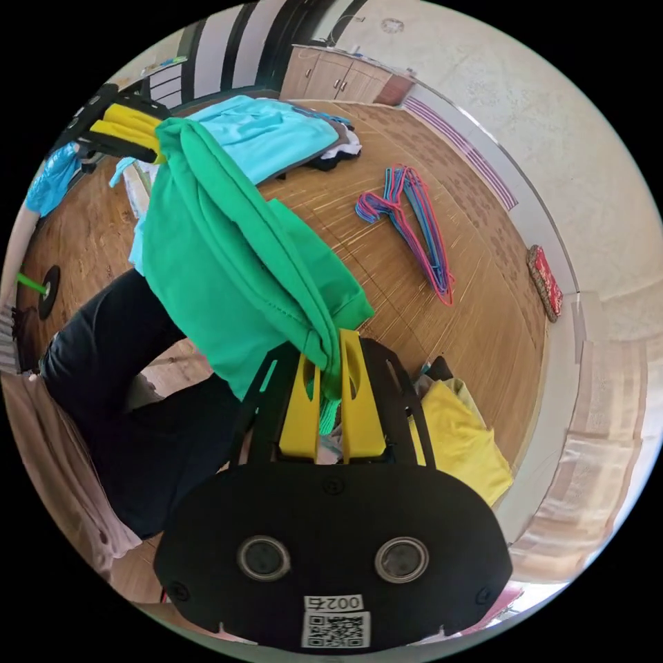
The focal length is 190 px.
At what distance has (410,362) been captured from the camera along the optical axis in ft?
1.345

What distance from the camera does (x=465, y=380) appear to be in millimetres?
474

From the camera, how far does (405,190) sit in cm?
49.5

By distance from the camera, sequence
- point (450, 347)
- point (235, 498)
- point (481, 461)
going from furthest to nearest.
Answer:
1. point (450, 347)
2. point (481, 461)
3. point (235, 498)

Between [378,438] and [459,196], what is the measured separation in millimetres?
1101

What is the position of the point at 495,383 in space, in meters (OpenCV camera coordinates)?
(0.573, 0.167, 0.534)

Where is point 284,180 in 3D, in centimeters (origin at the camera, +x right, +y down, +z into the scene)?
(-12.0, -37.2, 36.6)

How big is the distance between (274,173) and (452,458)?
2.071 ft

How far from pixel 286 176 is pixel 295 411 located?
0.526 metres

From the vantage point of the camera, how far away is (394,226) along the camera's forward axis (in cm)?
45.6

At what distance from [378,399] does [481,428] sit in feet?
0.885

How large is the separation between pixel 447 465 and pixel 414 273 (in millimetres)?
422

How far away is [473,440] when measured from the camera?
21.6cm

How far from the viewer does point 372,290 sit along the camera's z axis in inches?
15.69

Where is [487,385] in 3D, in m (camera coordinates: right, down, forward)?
(0.515, 0.162, 0.516)

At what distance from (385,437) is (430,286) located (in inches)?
19.67

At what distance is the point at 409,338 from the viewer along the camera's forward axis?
0.418m

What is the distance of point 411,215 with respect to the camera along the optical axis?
1.615 ft

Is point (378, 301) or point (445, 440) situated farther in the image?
point (378, 301)

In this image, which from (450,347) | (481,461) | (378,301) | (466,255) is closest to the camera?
(481,461)

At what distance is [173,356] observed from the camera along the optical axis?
670 mm

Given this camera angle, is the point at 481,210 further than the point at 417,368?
Yes

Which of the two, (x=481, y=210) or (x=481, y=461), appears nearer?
(x=481, y=461)
